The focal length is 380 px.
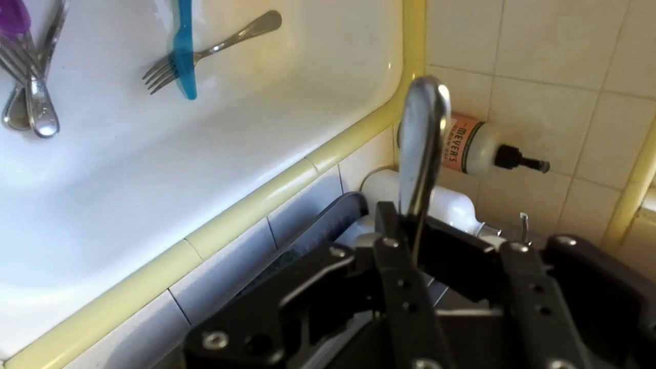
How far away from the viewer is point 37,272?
29.9cm

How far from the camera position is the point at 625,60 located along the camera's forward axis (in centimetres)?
35.1

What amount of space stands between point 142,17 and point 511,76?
1.331ft

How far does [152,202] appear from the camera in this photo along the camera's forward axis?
14.32 inches

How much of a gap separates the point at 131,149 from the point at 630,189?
54.8cm

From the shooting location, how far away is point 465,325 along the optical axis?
0.300 feet

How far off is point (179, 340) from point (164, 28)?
327 mm

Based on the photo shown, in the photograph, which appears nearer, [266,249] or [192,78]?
[266,249]

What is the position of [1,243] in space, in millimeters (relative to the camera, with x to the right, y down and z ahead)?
(-274, 48, 312)

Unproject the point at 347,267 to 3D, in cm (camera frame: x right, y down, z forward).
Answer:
(0.5, 2.5, 11.6)

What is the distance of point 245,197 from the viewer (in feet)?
1.242

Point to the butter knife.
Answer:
(422, 149)

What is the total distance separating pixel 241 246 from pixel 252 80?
0.244m

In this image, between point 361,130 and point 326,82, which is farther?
point 326,82

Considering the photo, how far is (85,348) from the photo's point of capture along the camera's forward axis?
0.296m

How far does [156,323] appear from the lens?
338 millimetres

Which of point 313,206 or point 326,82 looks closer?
point 313,206

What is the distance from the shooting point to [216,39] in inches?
18.14
